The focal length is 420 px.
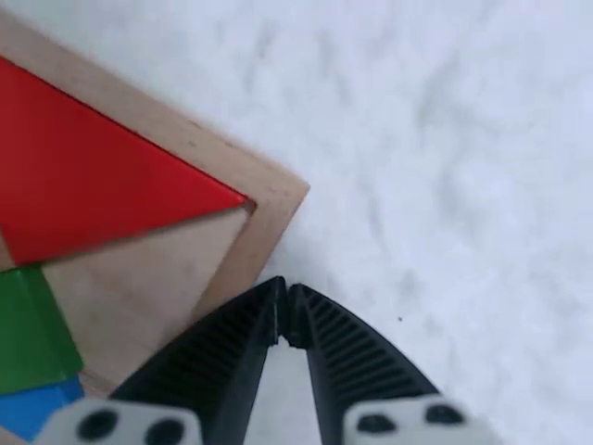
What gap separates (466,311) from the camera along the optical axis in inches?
4.43

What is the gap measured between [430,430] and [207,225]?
0.247ft

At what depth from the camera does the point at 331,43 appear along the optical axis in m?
0.099

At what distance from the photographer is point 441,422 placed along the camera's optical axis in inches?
2.94

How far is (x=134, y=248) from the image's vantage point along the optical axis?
0.397 feet

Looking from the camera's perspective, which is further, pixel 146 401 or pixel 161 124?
pixel 161 124

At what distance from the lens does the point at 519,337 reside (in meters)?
0.113

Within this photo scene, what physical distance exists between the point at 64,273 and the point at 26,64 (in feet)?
0.192

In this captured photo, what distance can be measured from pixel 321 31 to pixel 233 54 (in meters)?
0.022

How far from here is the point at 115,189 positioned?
11.3 cm

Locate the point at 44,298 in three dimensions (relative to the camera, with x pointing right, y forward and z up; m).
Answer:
(-0.078, 0.124, -0.022)

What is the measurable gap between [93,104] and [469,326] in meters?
0.116

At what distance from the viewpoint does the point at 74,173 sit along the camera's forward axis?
0.368 feet

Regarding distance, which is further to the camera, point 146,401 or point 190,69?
point 190,69

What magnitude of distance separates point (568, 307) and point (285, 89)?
9.2 cm

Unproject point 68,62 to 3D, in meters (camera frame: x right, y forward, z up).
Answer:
(-0.061, 0.108, 0.041)

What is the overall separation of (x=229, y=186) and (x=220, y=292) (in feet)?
0.103

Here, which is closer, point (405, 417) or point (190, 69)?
point (405, 417)

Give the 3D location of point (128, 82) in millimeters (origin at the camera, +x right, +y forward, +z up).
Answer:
(-46, 108, 36)

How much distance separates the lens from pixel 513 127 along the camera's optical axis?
10.0 centimetres

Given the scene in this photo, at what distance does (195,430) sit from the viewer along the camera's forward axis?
72 millimetres
